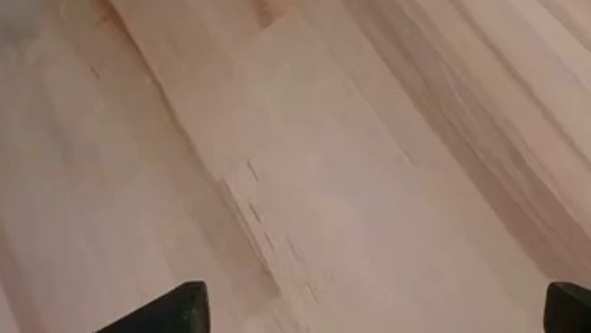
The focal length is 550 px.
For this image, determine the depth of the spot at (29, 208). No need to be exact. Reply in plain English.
The camera is 34 centimetres from the spot at (29, 208).

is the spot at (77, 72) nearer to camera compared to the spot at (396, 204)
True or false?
false

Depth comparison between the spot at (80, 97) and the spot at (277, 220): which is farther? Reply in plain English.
The spot at (80, 97) is farther.

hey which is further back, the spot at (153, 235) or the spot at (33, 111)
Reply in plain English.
That would be the spot at (33, 111).

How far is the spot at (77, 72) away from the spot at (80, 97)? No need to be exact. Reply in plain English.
The distance is about 2 centimetres.

